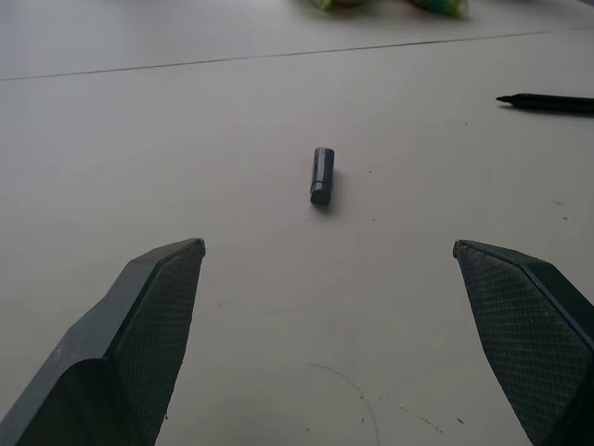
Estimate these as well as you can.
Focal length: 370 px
**What's nearer the camera in this picture, the point at (534, 387) or the cap at pixel (322, 174)?**
the point at (534, 387)

**What distance separates the point at (163, 303) from the cap at pixel (322, 174)?**
Approximately 11.6 cm.

**From where this photo was taken, how far away is the point at (526, 411)?**
7.1 cm or so.

**What's the range from the camera to the point at (543, 311)?**
I'd say 6.7 cm.

**Find the depth of the point at (286, 175).**
Roughly 18.1 cm.

**What is the depth separation between the point at (163, 303) and the point at (315, 177), the farther of the two?**
About 10.1 cm.

